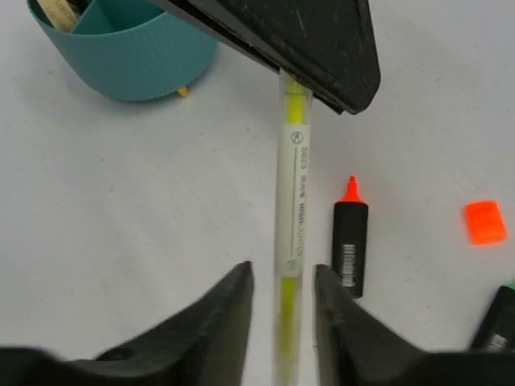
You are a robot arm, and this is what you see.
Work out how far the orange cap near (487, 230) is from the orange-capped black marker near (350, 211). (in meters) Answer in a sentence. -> distance from the orange cap near (487, 230) to the orange-capped black marker near (350, 211) is roughly 0.104m
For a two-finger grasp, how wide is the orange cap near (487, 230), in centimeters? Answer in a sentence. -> Edge to edge, the orange cap near (487, 230) spans 2.6cm.
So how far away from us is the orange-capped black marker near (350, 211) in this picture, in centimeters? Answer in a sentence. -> The distance from the camera to the orange-capped black marker near (350, 211) is 34.5cm.
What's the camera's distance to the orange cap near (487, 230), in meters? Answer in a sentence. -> The range from the camera to the orange cap near (487, 230) is 0.336m.
